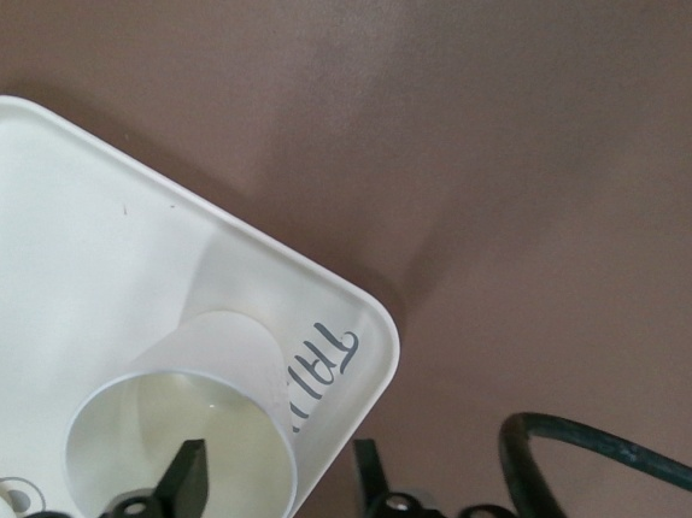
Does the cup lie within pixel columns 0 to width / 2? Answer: yes
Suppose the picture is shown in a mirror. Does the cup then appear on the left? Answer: no
